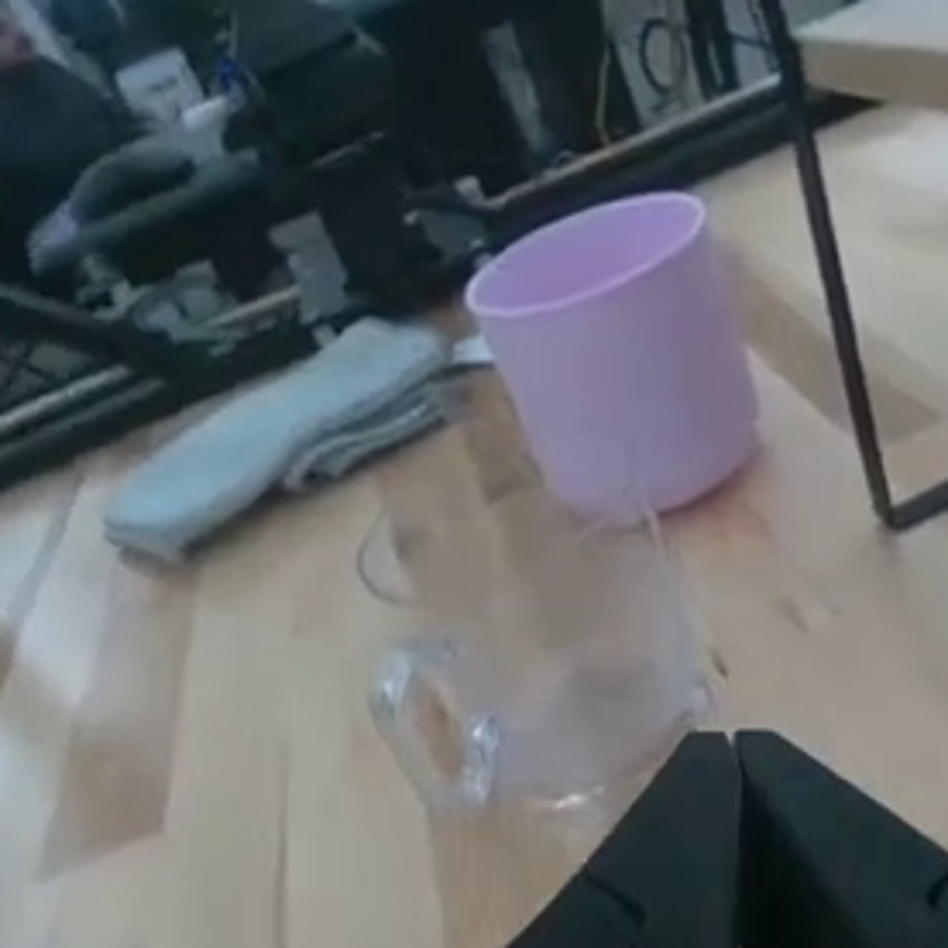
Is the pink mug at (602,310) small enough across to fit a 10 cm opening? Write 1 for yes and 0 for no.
1

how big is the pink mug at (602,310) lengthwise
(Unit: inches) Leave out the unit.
4.5

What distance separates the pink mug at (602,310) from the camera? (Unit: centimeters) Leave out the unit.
34.2

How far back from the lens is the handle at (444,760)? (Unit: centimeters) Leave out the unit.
33.2

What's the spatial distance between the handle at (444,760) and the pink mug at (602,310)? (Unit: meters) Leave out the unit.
0.144

